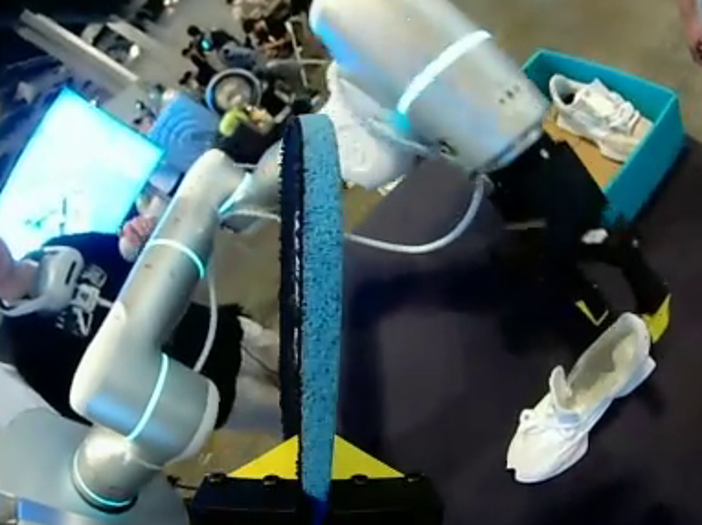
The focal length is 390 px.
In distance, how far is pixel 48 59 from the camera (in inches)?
174.17

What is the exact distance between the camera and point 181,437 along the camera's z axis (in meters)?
0.389

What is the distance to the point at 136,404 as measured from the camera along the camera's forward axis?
0.368m

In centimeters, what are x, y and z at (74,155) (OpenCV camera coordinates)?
(-127.5, -54.0, 142.7)

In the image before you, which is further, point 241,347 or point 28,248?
point 28,248

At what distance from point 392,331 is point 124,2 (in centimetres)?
777.6

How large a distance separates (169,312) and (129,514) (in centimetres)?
36.8

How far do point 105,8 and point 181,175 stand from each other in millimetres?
5177

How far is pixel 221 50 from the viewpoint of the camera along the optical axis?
9.519 ft

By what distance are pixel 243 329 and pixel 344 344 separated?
426 mm

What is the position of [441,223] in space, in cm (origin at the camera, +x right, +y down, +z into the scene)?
(21.3, -9.4, 88.8)

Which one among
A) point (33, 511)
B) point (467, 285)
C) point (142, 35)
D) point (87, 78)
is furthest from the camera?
point (142, 35)

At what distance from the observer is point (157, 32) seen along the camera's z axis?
18.133 feet

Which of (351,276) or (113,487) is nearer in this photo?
(113,487)

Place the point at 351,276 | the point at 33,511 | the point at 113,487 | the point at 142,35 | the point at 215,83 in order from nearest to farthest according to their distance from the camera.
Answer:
the point at 33,511
the point at 113,487
the point at 351,276
the point at 215,83
the point at 142,35

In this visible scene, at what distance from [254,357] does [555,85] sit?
3.623ft

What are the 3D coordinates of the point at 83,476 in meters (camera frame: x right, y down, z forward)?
(-0.398, 0.317, 0.411)

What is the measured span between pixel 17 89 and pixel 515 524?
7.568 m

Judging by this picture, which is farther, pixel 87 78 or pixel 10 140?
pixel 87 78

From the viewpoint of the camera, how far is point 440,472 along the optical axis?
0.588 m

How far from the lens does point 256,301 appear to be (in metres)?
2.848

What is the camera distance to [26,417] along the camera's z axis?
43.5cm

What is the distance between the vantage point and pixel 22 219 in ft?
4.342
